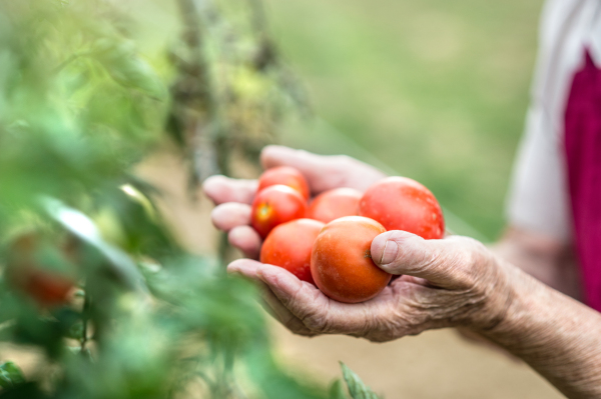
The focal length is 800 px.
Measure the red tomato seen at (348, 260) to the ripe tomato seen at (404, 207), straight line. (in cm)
6.7
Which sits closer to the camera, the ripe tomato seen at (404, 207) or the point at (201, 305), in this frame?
point at (201, 305)
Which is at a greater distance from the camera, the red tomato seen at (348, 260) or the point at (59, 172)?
red tomato seen at (348, 260)
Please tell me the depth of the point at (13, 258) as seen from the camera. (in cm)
38.0
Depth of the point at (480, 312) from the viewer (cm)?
56.3
